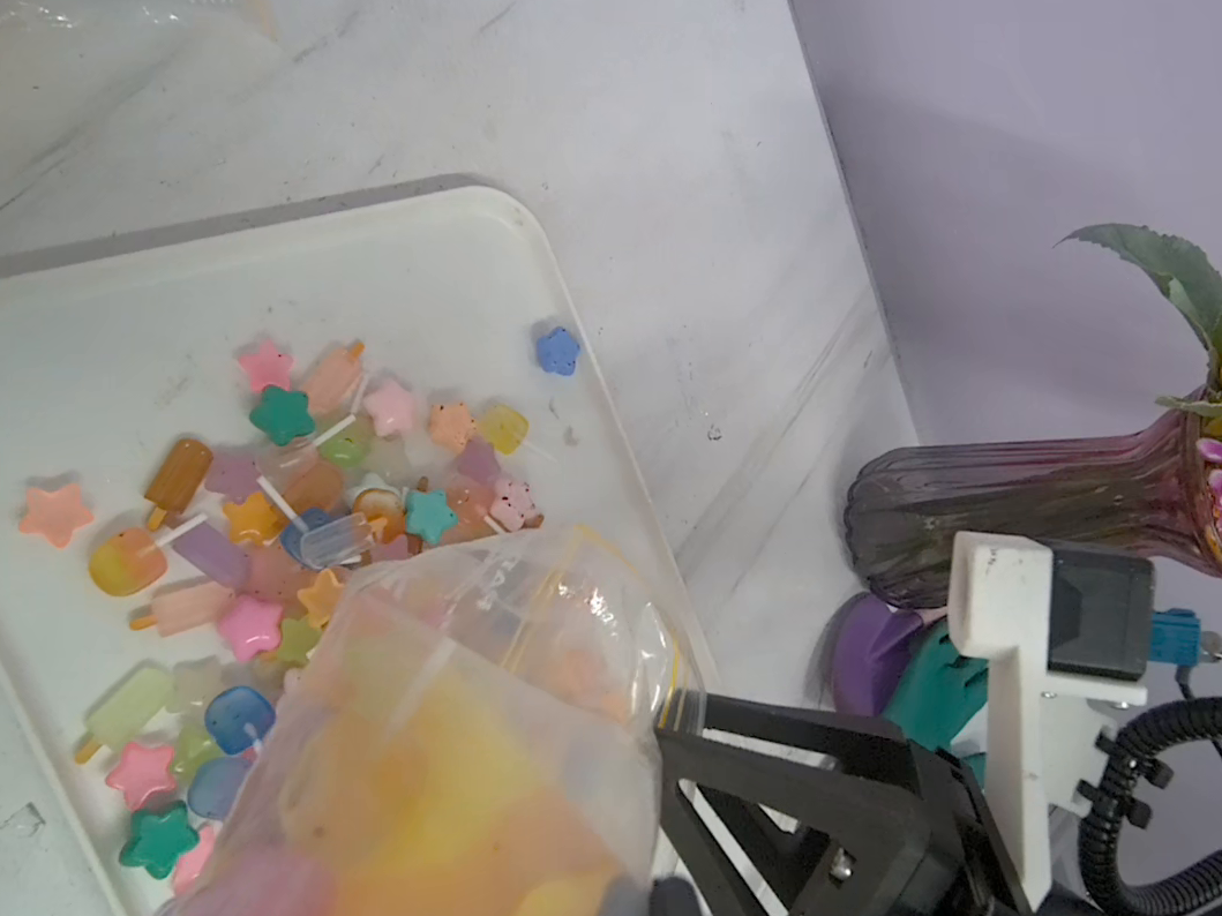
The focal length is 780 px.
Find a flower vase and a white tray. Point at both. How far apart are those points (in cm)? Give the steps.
Flower vase: pixel (1125, 495), depth ≈ 39.6 cm
White tray: pixel (47, 374), depth ≈ 28.1 cm
Offset across the image ≈ 46.2 cm
Depth offset = 39.6 - 28.1 = 11.5 cm
Distance = √(offset across the image² + depth offset²) = √(46.2² + 11.5²) = 47.6 cm
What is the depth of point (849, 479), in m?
0.54
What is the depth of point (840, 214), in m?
0.57
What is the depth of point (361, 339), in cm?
35.0
